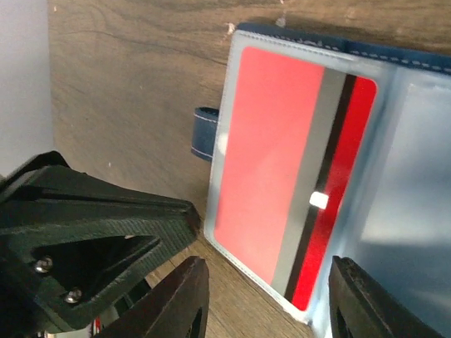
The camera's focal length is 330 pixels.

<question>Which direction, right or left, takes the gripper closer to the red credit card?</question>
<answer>right</answer>
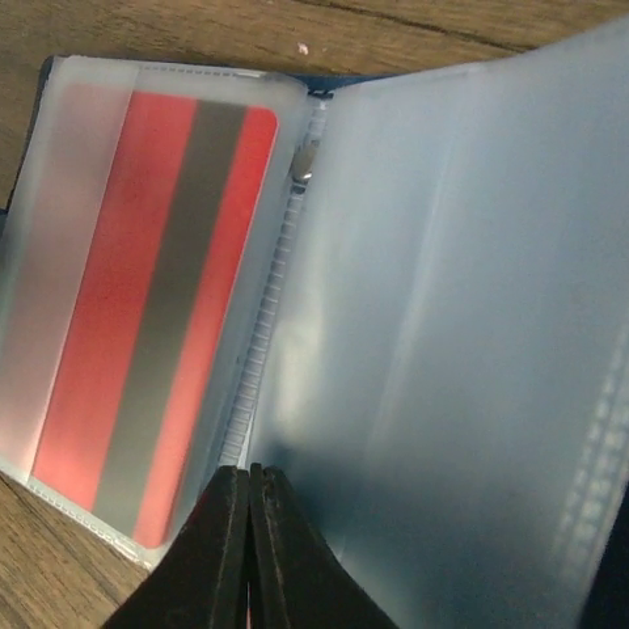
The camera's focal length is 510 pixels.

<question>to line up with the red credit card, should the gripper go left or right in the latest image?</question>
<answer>left</answer>
